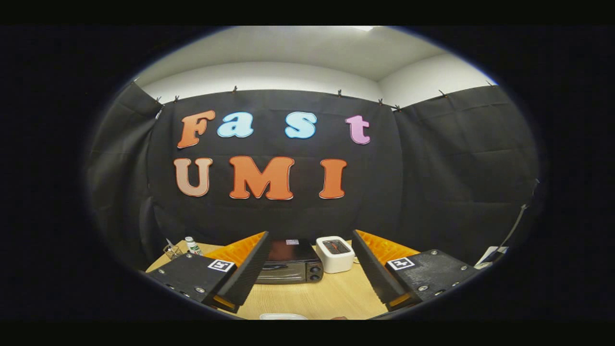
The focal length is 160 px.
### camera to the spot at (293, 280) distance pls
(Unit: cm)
49.4 cm.

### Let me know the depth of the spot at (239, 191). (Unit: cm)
84.4 cm.

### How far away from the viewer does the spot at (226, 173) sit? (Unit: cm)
83.4 cm.

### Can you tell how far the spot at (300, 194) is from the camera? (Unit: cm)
92.4 cm.

